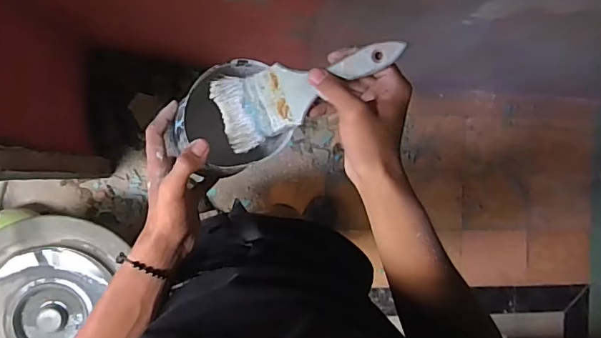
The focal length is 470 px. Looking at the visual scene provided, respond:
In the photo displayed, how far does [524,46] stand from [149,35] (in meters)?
1.210

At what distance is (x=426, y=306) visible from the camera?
445mm

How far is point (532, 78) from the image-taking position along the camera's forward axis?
65.63 inches

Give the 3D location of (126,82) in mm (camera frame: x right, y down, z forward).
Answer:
(-498, -247, 1346)

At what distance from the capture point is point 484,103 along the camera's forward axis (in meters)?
1.765

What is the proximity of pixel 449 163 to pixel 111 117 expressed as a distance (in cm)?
117.8

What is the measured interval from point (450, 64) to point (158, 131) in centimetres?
136.1

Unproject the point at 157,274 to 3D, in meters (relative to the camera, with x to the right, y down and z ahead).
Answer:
(-0.145, 0.106, 0.471)

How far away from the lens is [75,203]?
5.023 ft

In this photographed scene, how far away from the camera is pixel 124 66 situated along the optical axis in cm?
132.5

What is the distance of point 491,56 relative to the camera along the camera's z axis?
1.644 metres

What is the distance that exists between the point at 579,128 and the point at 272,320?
5.592 feet

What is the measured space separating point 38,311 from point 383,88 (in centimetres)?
110.2

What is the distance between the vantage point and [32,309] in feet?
3.772

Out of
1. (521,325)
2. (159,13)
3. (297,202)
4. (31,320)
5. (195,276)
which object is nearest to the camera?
(195,276)

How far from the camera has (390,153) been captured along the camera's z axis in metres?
0.440

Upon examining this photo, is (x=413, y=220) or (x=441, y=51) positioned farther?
(x=441, y=51)

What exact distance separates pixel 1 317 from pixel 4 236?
0.197m

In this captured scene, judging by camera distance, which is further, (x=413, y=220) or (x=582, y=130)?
(x=582, y=130)

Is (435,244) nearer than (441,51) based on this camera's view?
Yes

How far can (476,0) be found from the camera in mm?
905

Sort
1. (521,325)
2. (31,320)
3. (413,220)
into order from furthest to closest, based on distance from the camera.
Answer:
(521,325) → (31,320) → (413,220)

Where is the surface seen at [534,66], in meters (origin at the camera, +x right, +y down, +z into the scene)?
(0.791, -0.346, 1.636)
